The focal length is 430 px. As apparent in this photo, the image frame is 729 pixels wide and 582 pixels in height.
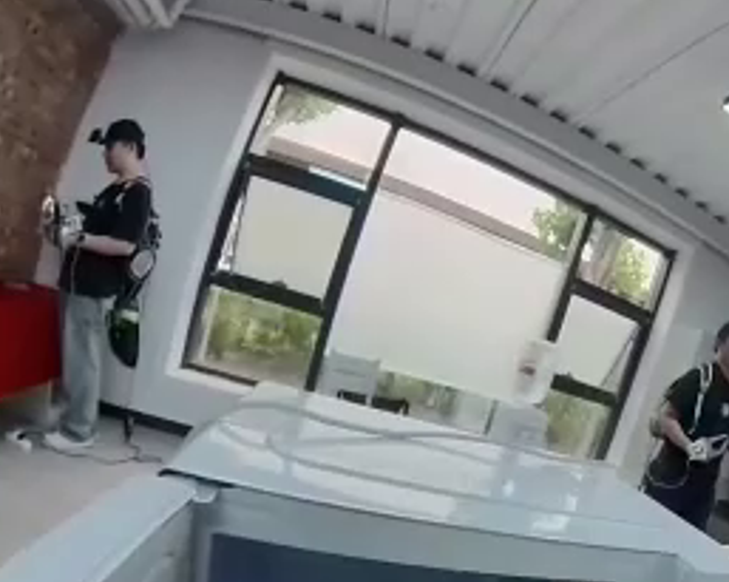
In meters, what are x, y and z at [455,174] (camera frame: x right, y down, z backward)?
(0.648, -0.899, -3.301)

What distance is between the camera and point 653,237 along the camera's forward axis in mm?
3219

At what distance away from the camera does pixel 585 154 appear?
289.3cm

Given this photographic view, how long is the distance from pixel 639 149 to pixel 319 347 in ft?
8.868

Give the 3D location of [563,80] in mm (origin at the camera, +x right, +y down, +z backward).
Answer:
(1124, -1374, -2479)

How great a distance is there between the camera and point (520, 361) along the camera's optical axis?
2719mm

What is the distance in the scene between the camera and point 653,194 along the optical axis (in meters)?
2.885

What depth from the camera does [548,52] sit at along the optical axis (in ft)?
7.549

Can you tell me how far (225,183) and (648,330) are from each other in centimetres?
354.4

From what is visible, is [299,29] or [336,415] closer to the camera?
[336,415]

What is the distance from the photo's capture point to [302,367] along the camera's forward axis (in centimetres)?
319.7

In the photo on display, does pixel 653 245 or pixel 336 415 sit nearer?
pixel 336 415

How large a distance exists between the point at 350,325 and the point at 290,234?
76.7cm

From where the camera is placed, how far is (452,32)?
256.9cm

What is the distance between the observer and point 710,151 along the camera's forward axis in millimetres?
2234

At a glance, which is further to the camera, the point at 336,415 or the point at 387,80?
the point at 387,80

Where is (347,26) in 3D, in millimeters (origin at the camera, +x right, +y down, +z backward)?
(-200, -1768, -2923)

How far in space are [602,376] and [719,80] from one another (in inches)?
99.41

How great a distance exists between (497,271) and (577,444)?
173.1 centimetres

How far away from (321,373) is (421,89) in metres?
2.016

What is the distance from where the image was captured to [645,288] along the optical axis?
3287 millimetres
